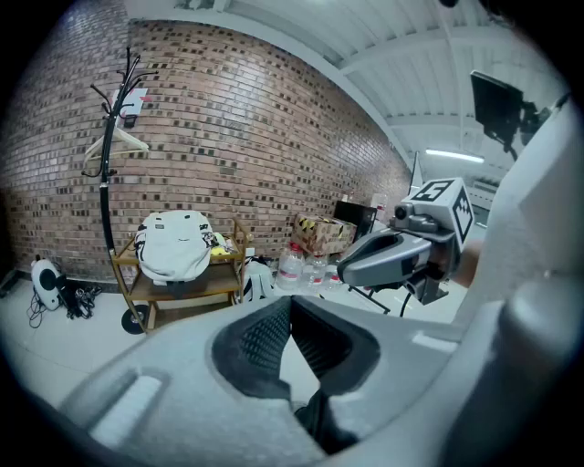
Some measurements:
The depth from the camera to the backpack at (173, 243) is 51.2 centimetres.
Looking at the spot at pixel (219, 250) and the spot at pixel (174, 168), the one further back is the spot at pixel (174, 168).
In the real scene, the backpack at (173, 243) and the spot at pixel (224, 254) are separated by 24.9 centimetres, point to point.
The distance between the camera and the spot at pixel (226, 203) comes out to 106.8 centimetres.
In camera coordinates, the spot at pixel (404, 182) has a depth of 297.4 centimetres.
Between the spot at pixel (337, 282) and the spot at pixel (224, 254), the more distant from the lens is the spot at pixel (337, 282).
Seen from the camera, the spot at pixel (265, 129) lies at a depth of 100.7 centimetres.
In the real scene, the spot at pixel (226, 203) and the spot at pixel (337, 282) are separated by 143.4 centimetres, point to point.
